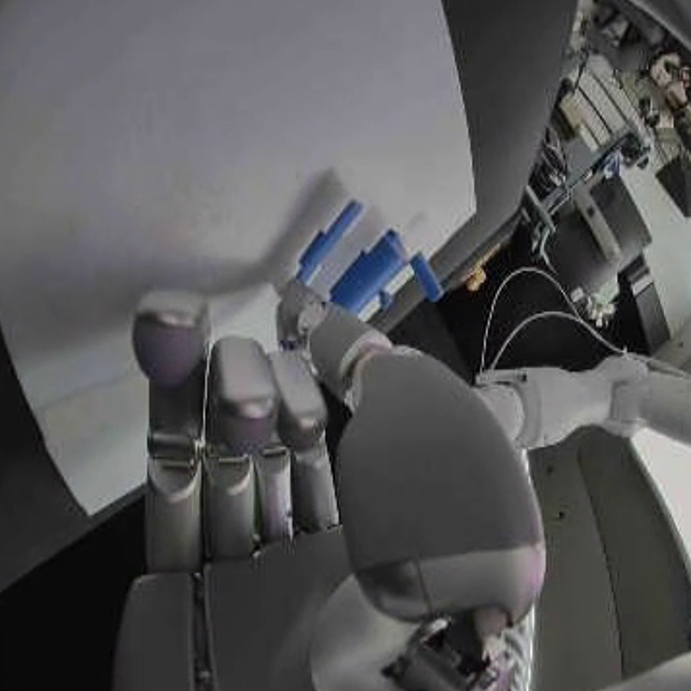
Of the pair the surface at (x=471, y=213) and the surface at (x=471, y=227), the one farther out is the surface at (x=471, y=227).
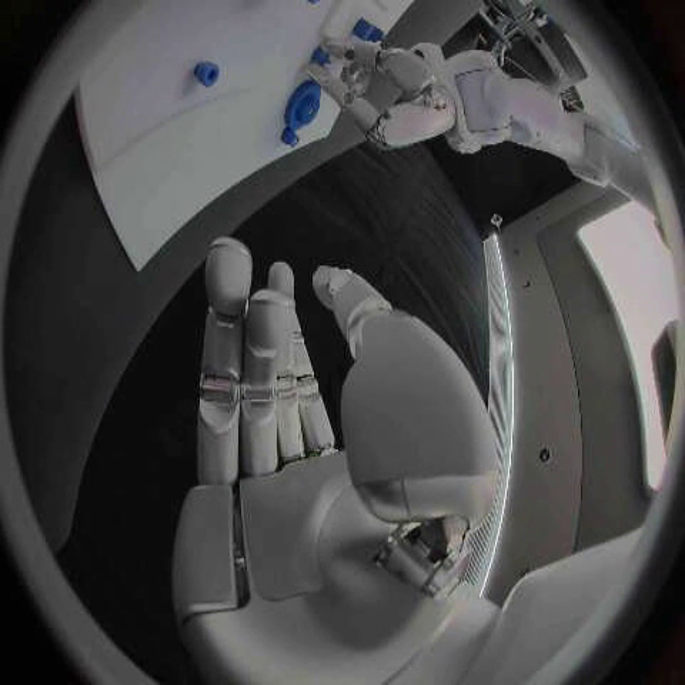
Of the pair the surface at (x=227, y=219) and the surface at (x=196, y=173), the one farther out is the surface at (x=227, y=219).
